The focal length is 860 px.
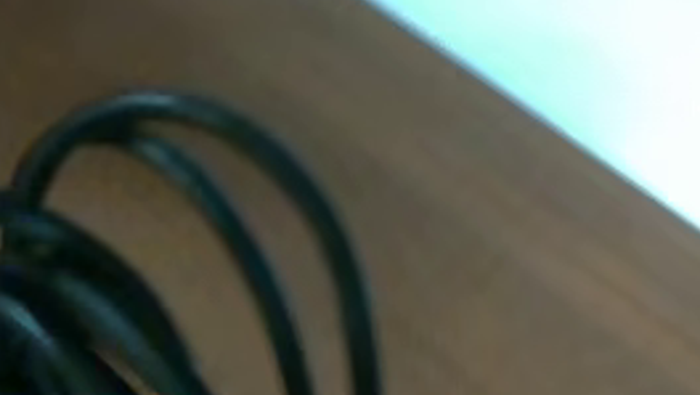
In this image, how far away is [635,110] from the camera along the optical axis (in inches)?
28.07

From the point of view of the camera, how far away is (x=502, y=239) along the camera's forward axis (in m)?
0.71

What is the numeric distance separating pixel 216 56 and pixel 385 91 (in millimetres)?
155

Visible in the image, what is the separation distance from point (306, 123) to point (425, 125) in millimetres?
105

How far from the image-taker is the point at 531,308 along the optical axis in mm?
664

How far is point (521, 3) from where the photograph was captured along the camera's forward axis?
29.52 inches

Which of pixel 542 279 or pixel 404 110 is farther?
pixel 404 110

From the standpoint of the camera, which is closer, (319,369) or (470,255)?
(319,369)

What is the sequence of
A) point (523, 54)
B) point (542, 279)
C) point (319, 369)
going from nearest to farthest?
point (319, 369) → point (542, 279) → point (523, 54)

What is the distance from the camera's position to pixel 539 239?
71.1 cm

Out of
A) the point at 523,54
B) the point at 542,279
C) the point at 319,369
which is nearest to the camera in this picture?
the point at 319,369

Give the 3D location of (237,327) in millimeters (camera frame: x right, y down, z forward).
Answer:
(-78, 95, 647)

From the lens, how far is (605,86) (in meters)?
0.72

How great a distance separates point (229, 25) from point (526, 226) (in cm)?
34.9

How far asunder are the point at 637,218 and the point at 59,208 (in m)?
0.47

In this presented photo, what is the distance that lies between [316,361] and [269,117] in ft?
0.82

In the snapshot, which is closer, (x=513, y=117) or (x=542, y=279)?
(x=542, y=279)

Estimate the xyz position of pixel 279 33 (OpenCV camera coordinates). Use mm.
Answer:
(-60, -155, 867)

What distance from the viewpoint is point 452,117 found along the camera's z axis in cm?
80.3

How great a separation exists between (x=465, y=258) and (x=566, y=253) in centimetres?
8.7

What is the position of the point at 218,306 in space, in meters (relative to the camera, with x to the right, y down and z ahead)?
(-0.092, 0.081, 0.659)

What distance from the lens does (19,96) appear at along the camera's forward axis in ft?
2.60

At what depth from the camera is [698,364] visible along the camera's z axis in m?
0.63
